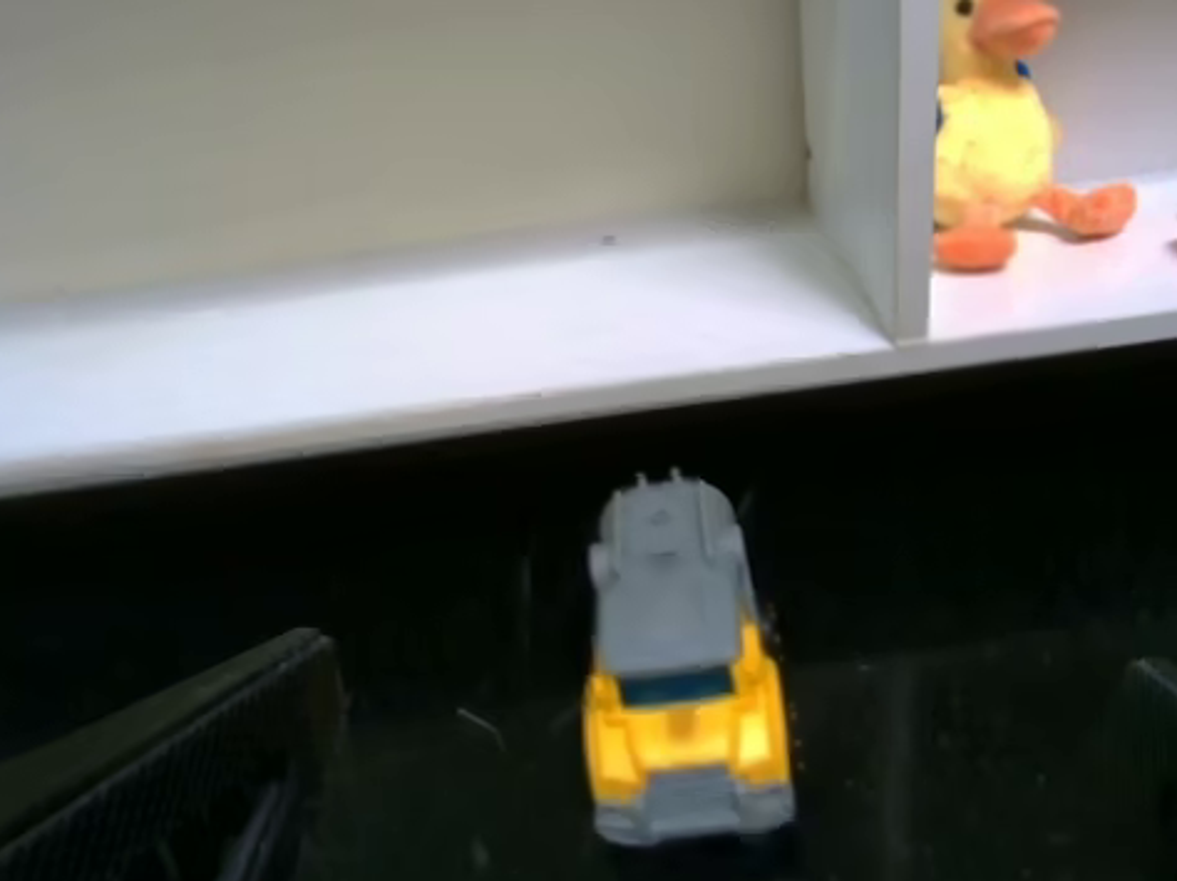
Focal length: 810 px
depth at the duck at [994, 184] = 33.9cm.
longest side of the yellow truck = 11.1cm.
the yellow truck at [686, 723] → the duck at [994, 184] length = 25.7cm.
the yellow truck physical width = 4.9cm.
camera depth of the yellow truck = 22.1cm.
